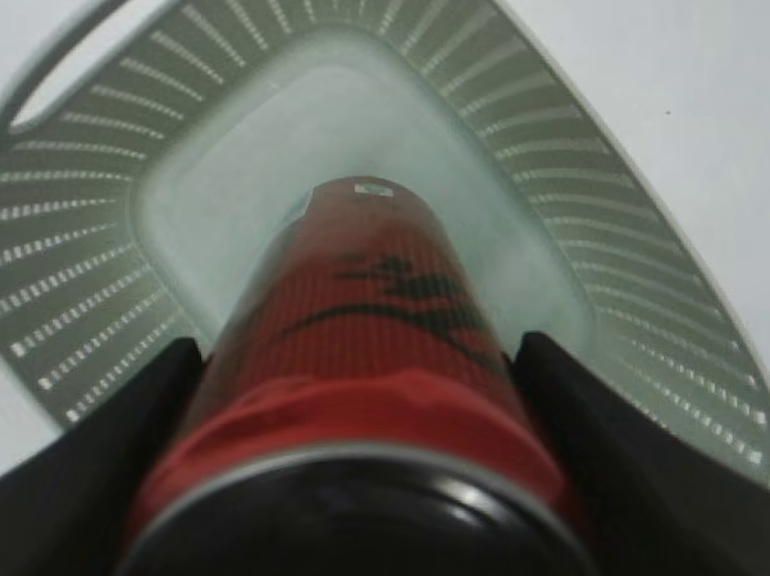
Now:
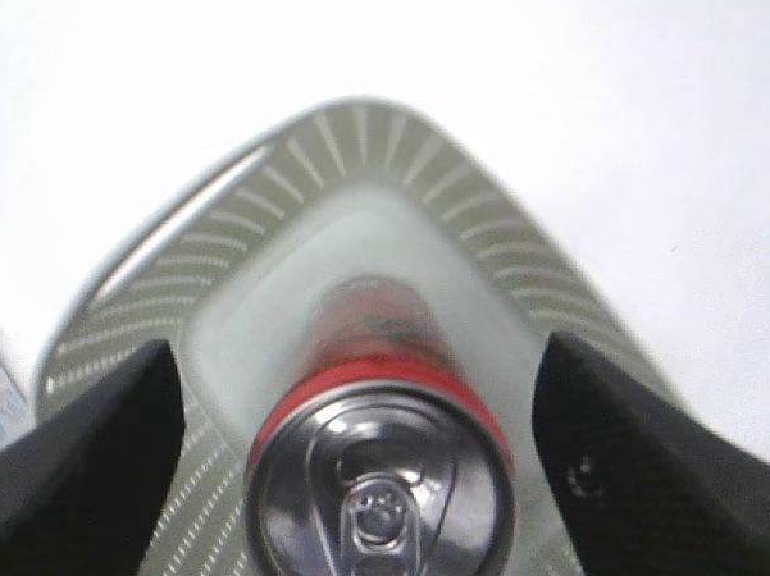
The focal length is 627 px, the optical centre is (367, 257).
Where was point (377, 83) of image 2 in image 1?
out of view
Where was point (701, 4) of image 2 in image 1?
out of view
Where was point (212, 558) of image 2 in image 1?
hidden
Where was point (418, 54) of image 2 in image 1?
out of view
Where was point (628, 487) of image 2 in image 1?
on the gripper
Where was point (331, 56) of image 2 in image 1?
out of view
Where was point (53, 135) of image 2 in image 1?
out of view
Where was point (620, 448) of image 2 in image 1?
on the gripper
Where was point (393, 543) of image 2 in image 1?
moved
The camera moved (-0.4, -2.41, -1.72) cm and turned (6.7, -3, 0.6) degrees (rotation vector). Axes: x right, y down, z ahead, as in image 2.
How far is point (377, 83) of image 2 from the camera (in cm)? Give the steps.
Match in image 1: out of view, so can't triangulate
Estimated depth ≈ 25.0 cm
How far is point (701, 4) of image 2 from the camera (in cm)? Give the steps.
Match in image 1: out of view, so can't triangulate
Estimated depth ≈ 24.2 cm
